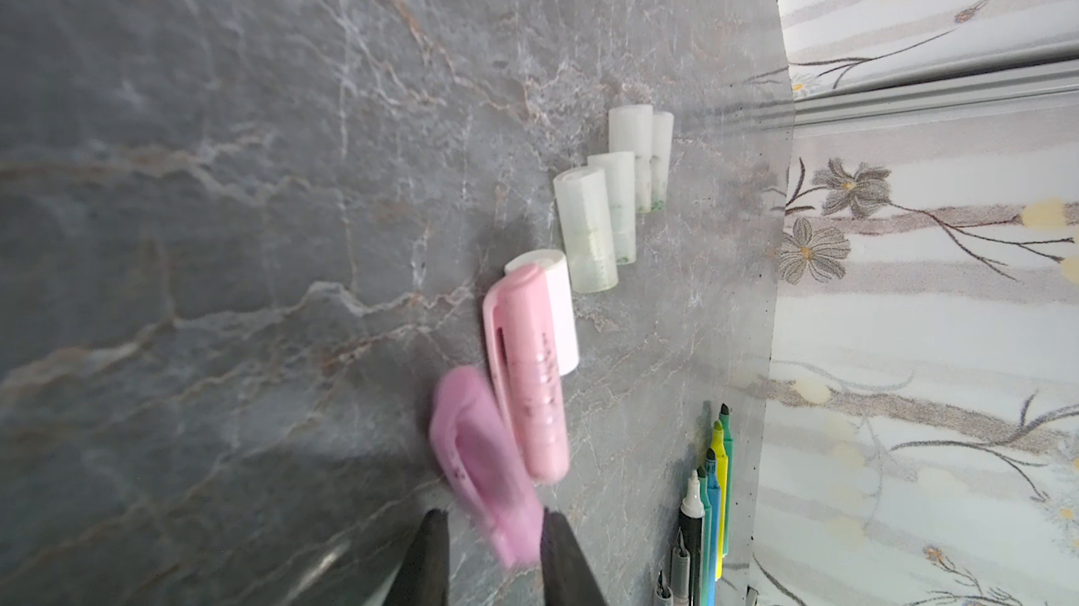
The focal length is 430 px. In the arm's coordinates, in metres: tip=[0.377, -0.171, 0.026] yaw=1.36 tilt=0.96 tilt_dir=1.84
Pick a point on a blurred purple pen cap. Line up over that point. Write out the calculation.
Blurred purple pen cap: pixel (479, 450)
Spot straight below the gripper: (442, 506)
Offset right in the image ≈ 0.009 m
Offset up in the image ≈ 0.011 m
Image right, in the arm's axes = (cos(yaw), sin(yaw)) = (cos(1.36), sin(1.36)) = (0.209, 0.978)
Image up, in the arm's axes = (-sin(yaw), cos(yaw)) = (-0.978, 0.209)
Move = offset right · image right + offset up · image up = 0.009 · (0.209, 0.978) + 0.011 · (-0.978, 0.209) = (-0.009, 0.011) m
Goal = tip + move = (0.377, -0.171) + (-0.009, 0.011) = (0.368, -0.160) m
Length of the move = √((-0.009)² + 0.011²) = 0.014 m
Lined up before the move (within 0.02 m)? 0.014 < 0.02, so yes
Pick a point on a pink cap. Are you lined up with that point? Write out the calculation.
Pink cap: pixel (525, 372)
Spot straight below the gripper: (442, 506)
Offset right in the image ≈ 0.019 m
Offset up in the image ≈ 0.029 m
Image right, in the arm's axes = (cos(yaw), sin(yaw)) = (cos(1.36), sin(1.36)) = (0.209, 0.978)
Image up, in the arm's axes = (-sin(yaw), cos(yaw)) = (-0.978, 0.209)
Move = offset right · image right + offset up · image up = 0.019 · (0.209, 0.978) + 0.029 · (-0.978, 0.209) = (-0.024, 0.025) m
Goal = tip + move = (0.377, -0.171) + (-0.024, 0.025) = (0.353, -0.146) m
Length of the move = √((-0.024)² + 0.025²) = 0.035 m
Lined up (within 0.02 m)? 0.035 ≥ 0.02, so no
